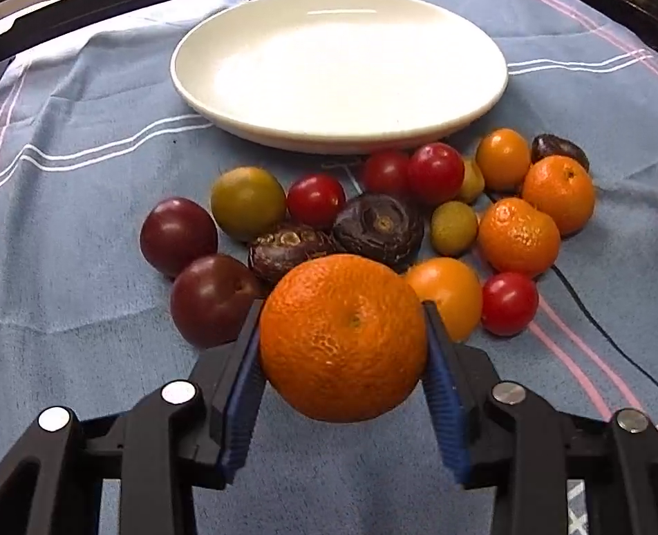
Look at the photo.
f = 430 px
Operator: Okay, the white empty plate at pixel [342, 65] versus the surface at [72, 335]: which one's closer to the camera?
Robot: The surface at [72, 335].
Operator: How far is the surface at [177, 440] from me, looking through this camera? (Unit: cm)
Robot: 7.4 cm.
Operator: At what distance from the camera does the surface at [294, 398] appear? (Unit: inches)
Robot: 3.9 in.
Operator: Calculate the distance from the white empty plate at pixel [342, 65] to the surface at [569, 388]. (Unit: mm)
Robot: 286 mm.
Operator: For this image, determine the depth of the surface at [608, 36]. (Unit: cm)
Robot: 37.2 cm.
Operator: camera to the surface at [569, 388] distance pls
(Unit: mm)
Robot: 168 mm.
